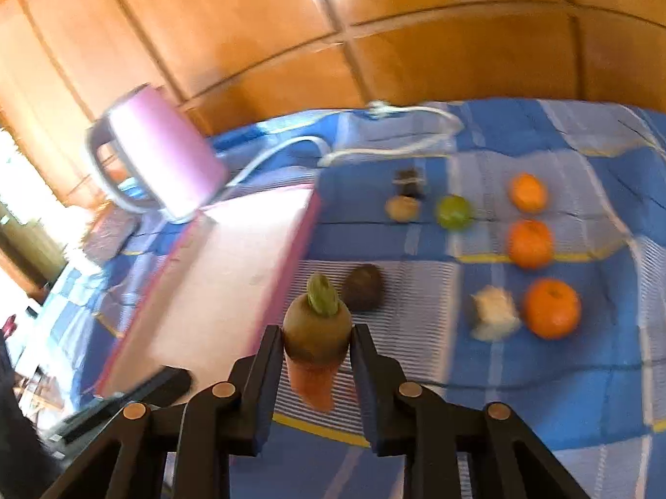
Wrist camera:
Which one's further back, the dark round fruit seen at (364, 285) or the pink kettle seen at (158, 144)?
pink kettle

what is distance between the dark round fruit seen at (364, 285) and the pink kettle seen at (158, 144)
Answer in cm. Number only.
37.6

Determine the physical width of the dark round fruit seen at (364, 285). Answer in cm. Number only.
3.3

